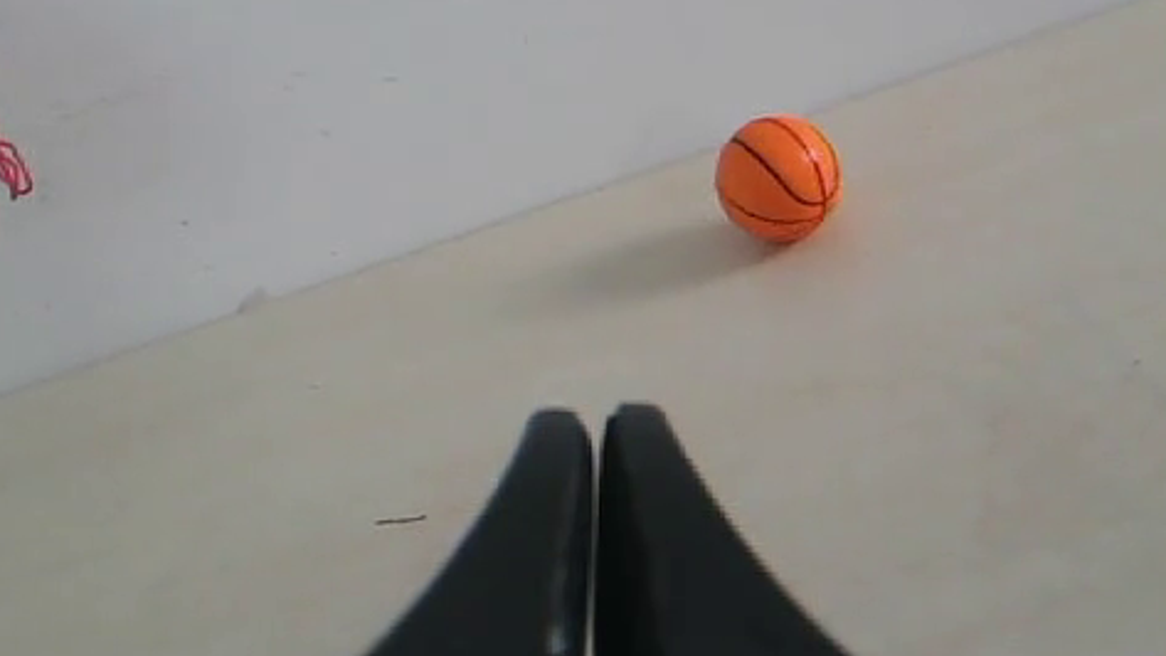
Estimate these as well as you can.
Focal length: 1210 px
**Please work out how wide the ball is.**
Around 6.1cm across.

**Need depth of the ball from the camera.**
Estimated at 56.9cm.

